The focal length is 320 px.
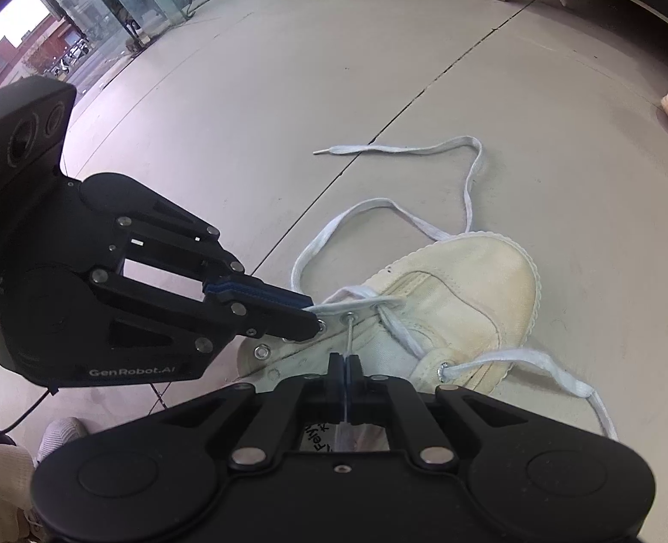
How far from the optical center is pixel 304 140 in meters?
0.32

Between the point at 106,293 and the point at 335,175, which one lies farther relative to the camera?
the point at 335,175

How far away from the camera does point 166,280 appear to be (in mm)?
286

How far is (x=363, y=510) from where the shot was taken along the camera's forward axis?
40 millimetres

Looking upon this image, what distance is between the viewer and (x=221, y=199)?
12.44 inches

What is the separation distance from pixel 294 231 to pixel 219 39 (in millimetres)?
658

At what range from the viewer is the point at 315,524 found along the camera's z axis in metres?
0.04

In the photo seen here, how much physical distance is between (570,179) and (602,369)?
164mm

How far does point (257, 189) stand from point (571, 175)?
0.30m

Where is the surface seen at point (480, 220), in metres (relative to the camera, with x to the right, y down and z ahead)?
(0.113, -0.041, 0.227)

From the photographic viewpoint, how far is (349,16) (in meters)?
0.44

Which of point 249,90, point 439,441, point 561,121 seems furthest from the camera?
point 249,90

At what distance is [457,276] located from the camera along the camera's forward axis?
0.540ft

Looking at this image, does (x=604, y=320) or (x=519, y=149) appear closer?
(x=604, y=320)

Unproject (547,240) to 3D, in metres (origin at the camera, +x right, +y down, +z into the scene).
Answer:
(0.163, -0.026, 0.204)

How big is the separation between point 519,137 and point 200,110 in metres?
0.44

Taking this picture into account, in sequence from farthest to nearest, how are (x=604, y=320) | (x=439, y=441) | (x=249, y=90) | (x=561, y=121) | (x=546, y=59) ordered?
(x=249, y=90)
(x=546, y=59)
(x=561, y=121)
(x=604, y=320)
(x=439, y=441)

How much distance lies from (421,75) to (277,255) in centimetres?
27.0

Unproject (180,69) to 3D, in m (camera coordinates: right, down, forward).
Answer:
(-0.357, -0.472, 0.565)

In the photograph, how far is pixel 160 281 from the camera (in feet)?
0.94

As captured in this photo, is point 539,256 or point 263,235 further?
point 263,235

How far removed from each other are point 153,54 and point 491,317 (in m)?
1.21

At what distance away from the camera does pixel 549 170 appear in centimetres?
22.5
